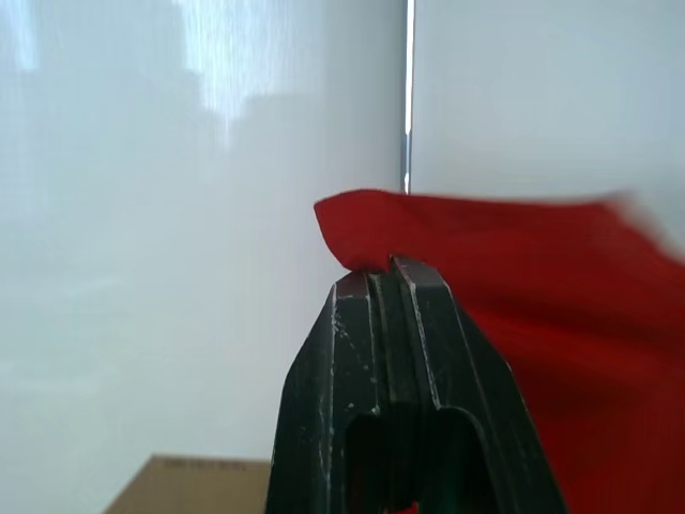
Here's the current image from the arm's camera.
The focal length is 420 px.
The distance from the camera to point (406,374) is six centimetres.
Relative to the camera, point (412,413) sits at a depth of six centimetres.
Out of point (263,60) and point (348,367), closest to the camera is point (348,367).
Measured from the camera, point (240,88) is forty-eight centimetres away.
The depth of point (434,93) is forty-six centimetres.
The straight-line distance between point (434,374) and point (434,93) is forty-five centimetres.
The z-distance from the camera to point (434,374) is six centimetres.
